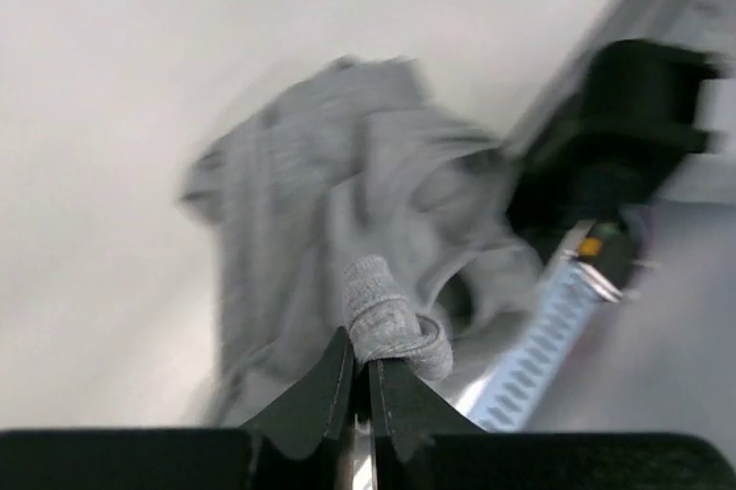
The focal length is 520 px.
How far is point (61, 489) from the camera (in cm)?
3.2
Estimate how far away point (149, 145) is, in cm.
34.6
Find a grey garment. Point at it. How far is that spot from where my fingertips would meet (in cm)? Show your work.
Where the fingertips would meet: pixel (362, 338), depth ≈ 14.9 cm
Grey garment: pixel (348, 171), depth ≈ 32.8 cm
Forward = object depth − fingertip depth = 32.8 − 14.9 = 17.9 cm
Right of the fingertips ≈ -1.1 cm
Down from the fingertips ≈ -8.5 cm
Straight-line distance = √(forward² + right² + down²) = √(17.9² + (-1.1)² + (-8.5)²) = 19.8 cm
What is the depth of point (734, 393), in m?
0.427
